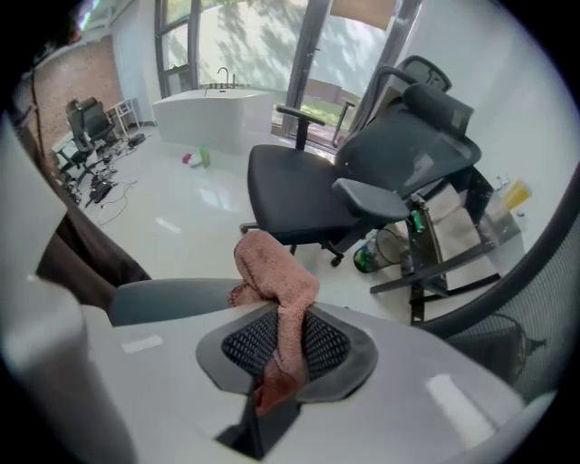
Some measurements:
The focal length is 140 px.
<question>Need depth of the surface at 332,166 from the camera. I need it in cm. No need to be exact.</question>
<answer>Roughly 68 cm from the viewpoint.</answer>
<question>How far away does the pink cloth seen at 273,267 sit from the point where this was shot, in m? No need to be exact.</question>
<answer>Depth: 0.11 m.</answer>
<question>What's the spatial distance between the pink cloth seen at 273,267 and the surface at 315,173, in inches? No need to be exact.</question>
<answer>Straight line: 22 in.</answer>
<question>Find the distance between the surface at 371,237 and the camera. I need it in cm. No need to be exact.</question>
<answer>It's roughly 90 cm from the lens.</answer>
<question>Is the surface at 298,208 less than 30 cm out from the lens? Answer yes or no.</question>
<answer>No.</answer>
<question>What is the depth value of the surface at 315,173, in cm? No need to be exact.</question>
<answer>It's 58 cm away.</answer>
